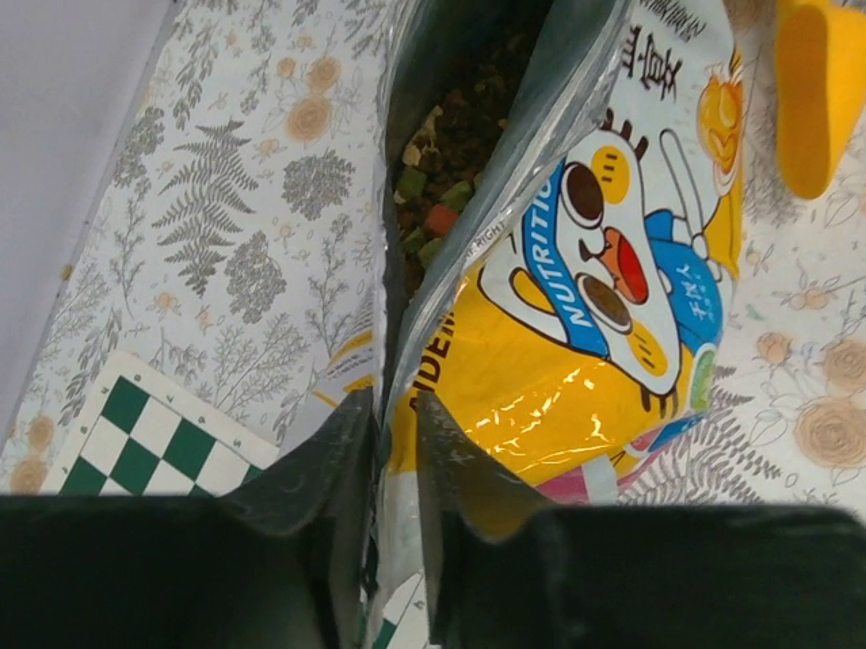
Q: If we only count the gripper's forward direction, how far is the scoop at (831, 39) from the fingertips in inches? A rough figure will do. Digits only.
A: 10
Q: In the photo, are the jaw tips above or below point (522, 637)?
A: above
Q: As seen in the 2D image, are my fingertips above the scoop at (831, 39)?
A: no
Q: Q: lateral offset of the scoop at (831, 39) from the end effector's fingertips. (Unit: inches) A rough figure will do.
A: 9 to the right
